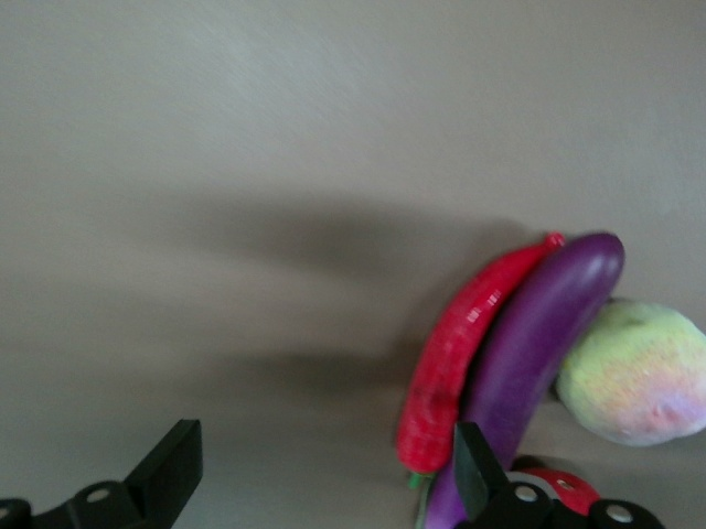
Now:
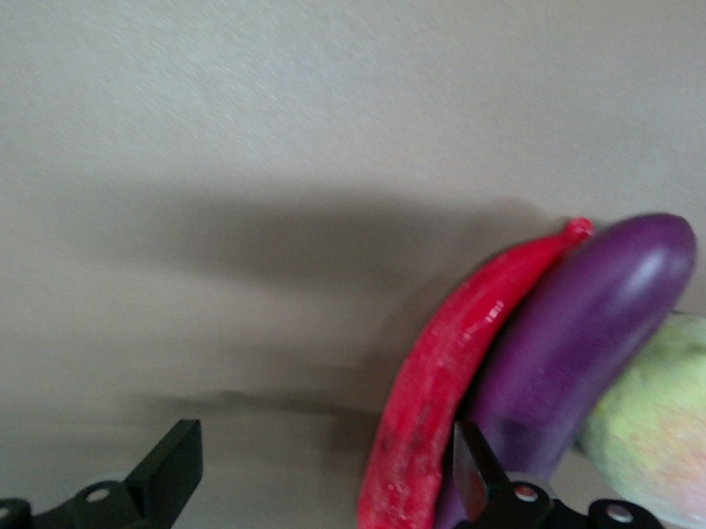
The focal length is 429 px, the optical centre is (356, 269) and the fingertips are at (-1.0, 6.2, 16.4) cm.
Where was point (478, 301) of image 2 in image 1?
[483, 290]
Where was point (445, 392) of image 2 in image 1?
[461, 353]
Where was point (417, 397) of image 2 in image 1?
[441, 355]
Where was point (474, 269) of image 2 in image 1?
[480, 266]
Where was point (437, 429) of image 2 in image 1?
[455, 377]
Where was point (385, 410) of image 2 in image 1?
[417, 366]
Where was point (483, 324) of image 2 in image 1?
[487, 306]
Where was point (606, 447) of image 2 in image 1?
[570, 390]
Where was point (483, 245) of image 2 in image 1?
[486, 249]
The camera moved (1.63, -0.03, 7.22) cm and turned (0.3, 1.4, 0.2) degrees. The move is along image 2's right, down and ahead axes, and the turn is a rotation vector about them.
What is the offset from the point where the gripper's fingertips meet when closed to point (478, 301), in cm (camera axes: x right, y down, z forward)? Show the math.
In image 1: (483, 290)
Lens distortion: small
Without the rotation = (483, 290) rotated by (-0.3, -1.4, -0.2) degrees = (472, 292)
Shift in y = 292 - 301 = -9 px, too small to triangulate
Estimated depth ~ 15.2 cm
Right of the camera = (x - centre x) * depth / focal length = (478 - 356) * 15.2 / 429 = 4.3 cm
Down from the camera = (y - centre y) * depth / focal length = (301 - 269) * 15.2 / 429 = 1.1 cm
Offset = (right, down, depth) - fingertips = (4.3, 1.1, 15.2) - (-1.0, 6.2, 16.4) = (5.3, -5.1, -1.2) cm
Between the fingers? no
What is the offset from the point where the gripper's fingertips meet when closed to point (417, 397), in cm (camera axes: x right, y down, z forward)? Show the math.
In image 1: (441, 355)
Lens distortion: small
Without the rotation = (441, 355) rotated by (-0.3, -1.4, -0.2) degrees = (431, 357)
Shift in y = 357 - 397 = -40 px
Pixels from centre = 357 - 269 = 88 px
Depth = (focal length * move down - pixels from centre * move ahead) / shift = (429 * (-0.03) - 88 * 7.22) / (-40) = (-12.87 - 635.36) / (-40) = -648.23 / (-40) = 16.2 cm
Right of the camera = (x - centre x) * depth / focal length = (417 - 356) * 16.2 / 429 = 2.3 cm
Down from the camera = (y - centre y) * depth / focal length = (397 - 269) * 16.2 / 429 = 4.8 cm
Offset = (right, down, depth) - fingertips = (2.3, 4.8, 16.2) - (-1.0, 6.2, 16.4) = (3.3, -1.4, -0.2) cm
Between the fingers? maybe
